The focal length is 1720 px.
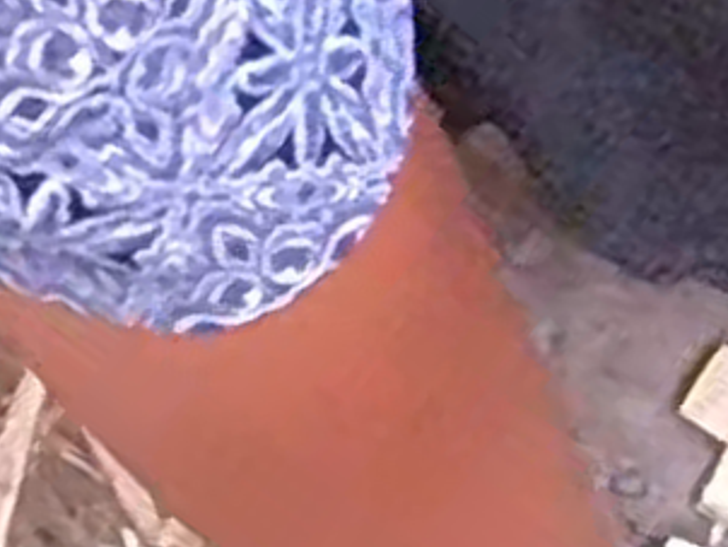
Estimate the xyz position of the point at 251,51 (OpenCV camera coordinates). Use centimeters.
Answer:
(-1.4, -2.9, 22.5)

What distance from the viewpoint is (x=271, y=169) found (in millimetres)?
235

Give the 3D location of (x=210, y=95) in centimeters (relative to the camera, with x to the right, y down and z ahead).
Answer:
(-2.0, -2.3, 22.4)

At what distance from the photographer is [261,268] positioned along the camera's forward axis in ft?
0.80

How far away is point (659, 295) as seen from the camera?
0.55 meters

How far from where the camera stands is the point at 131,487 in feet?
1.77

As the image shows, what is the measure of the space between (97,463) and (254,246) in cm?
31.7

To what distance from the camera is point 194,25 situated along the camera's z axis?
0.22m

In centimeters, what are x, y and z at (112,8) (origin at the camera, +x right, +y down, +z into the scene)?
(-3.1, -3.2, 21.4)

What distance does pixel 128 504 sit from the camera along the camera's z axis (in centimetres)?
53.8

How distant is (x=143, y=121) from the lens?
0.23 meters

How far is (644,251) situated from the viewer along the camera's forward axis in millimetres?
416

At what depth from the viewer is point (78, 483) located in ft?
1.77
